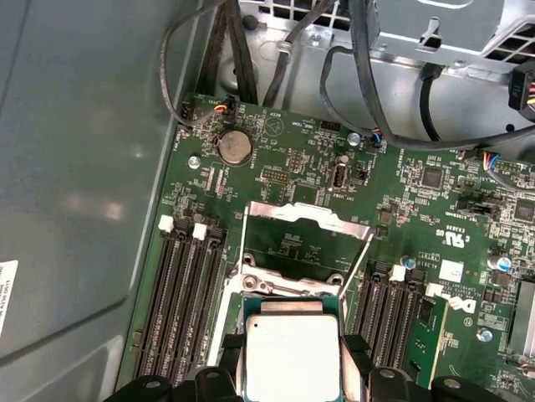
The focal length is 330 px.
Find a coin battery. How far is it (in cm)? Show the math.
Pixel: (235, 146)
Edge pixels: (234, 128), (234, 165)
Apparent span = 165 - 128 = 37 px
Actual span ≈ 2.3 cm
Depth = focal length · actual span / apparent span = 330 · 2.3 / 37 = 20.5 cm
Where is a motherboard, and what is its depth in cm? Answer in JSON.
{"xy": [418, 210], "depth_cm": 20.1}
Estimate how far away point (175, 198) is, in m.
0.208
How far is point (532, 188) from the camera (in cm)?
19.8
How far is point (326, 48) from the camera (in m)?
0.222
